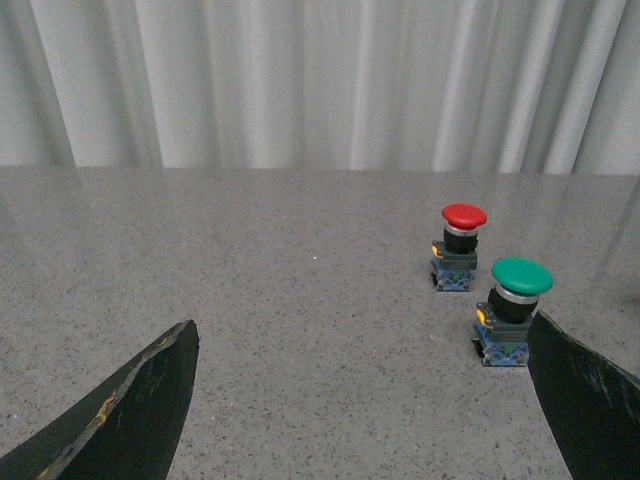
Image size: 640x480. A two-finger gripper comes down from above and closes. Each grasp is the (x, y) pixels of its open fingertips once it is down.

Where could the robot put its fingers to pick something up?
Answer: [[468, 293], [559, 320]]

